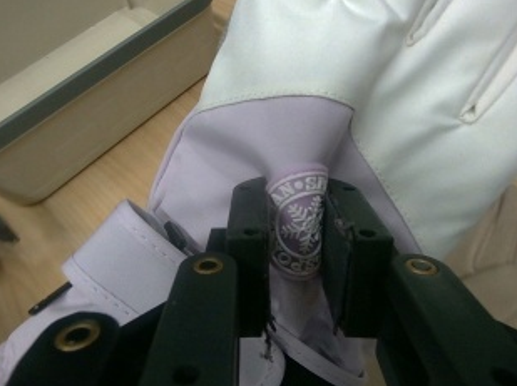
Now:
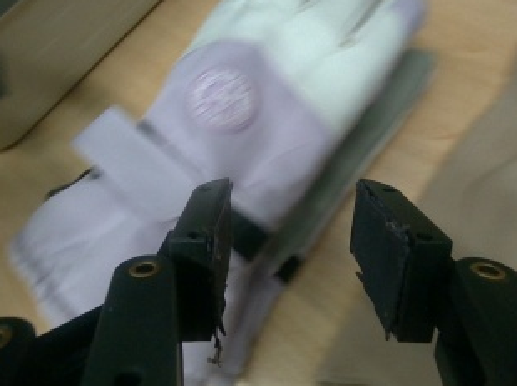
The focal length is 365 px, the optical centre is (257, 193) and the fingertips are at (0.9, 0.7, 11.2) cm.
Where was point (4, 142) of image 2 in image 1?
[30, 200]
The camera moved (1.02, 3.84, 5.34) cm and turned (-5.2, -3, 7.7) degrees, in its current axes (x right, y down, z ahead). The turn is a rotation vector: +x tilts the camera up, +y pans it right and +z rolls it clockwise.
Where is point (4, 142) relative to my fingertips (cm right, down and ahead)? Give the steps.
Same point in image 1: (30, 200)
Lens distortion: small
Corrected for the turn = (30, 200) rotated by (5.2, 3, -7.7) degrees = (57, 195)
Shift in x = 57 − 4 = 53 px
Pixels from centre = 57 − 257 = -200 px
Depth = (focal length × move right − pixels from centre × move ahead) ÷ shift = (365 × 1.02 − (-200) × 5.34) ÷ 53 = (372.3 − (-1068)) ÷ 53 = 1440.3 ÷ 53 = 27.2 cm
Right of the camera ≈ -19.1 cm
Down from the camera ≈ -3.8 cm
From the fingertips = (right, down, depth) − fingertips = (-19.1, -3.8, 27.2) − (0.9, 0.7, 11.2) = (-20.0, -4.5, 16.0) cm
Would the fingertips close on that exact spot? no
